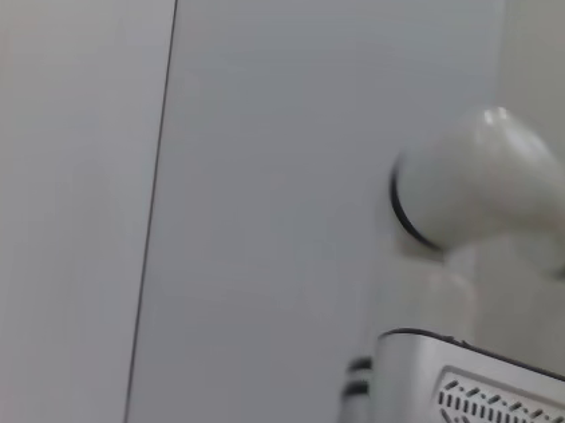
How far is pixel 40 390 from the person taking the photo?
2.506 feet

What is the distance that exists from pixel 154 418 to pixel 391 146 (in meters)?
0.410

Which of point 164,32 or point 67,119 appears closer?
point 67,119

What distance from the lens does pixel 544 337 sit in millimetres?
1667

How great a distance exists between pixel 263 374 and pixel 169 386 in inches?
4.32

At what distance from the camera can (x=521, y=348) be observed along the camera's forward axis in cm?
166.9

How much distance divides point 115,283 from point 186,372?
0.133 m

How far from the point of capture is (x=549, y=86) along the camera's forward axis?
1.800m

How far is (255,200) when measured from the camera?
0.944 meters

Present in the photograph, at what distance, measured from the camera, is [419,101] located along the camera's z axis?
93.3 cm

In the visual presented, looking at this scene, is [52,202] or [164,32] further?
[164,32]

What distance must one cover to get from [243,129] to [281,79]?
0.074 m

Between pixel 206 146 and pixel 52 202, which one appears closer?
pixel 52 202

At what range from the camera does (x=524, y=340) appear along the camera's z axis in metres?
1.672

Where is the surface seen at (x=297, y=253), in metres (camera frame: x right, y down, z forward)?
(0.018, 0.048, 0.925)

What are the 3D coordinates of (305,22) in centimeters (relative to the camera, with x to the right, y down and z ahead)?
(2.7, -22.3, 97.1)

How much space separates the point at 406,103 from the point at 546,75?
98.8cm

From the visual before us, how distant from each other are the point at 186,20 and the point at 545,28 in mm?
1098

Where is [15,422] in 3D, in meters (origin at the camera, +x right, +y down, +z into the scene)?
(-0.241, 0.191, 0.728)

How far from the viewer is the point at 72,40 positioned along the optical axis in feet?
2.580

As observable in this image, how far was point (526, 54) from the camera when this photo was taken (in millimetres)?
1829
